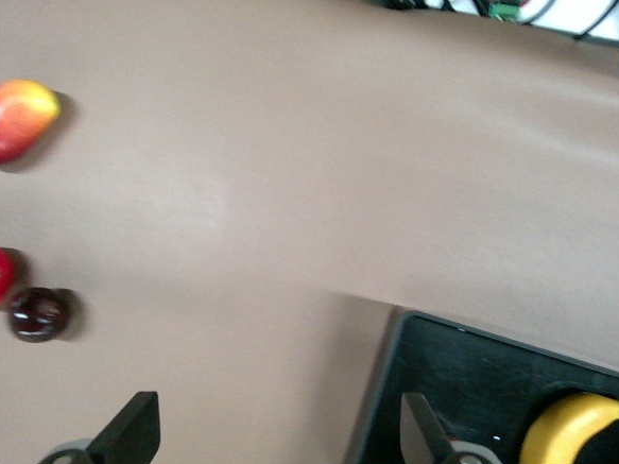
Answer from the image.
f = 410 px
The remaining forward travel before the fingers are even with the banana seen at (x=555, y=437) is 23 cm.
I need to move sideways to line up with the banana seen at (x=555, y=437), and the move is 26 cm right.
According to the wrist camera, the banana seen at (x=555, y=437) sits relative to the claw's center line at 14 cm down.
